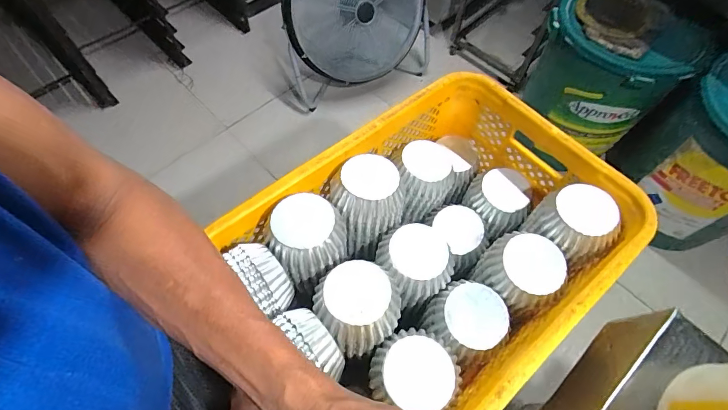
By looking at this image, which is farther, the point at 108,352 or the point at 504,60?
the point at 504,60

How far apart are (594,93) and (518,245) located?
1110mm

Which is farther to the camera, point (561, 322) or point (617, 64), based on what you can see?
point (617, 64)

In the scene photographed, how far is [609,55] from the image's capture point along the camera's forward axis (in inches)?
49.03

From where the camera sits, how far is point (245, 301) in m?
0.276

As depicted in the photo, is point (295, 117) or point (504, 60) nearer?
point (295, 117)

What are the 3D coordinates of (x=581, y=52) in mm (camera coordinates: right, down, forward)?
(728, -509, 1275)

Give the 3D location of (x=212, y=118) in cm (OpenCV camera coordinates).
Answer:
(-65.3, -37.2, 164.0)

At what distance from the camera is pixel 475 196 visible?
2.038ft

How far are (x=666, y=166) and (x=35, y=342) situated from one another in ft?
5.258

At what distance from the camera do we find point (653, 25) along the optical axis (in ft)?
4.569

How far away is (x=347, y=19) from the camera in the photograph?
147.9 centimetres

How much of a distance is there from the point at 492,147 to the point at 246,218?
0.436m

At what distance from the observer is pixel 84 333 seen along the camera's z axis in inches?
9.33

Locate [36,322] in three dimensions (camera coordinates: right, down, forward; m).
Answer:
(-0.176, 0.063, 0.205)

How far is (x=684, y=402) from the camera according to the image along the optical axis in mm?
355

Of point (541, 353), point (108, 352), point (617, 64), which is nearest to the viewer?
point (108, 352)

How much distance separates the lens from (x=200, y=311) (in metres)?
0.266

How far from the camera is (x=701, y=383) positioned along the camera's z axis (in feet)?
1.200

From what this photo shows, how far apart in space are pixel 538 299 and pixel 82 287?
1.526 ft

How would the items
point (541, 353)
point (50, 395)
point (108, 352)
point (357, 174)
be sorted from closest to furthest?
point (50, 395) → point (108, 352) → point (541, 353) → point (357, 174)

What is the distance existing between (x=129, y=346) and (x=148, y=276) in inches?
2.29

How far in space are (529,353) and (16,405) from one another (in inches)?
16.30
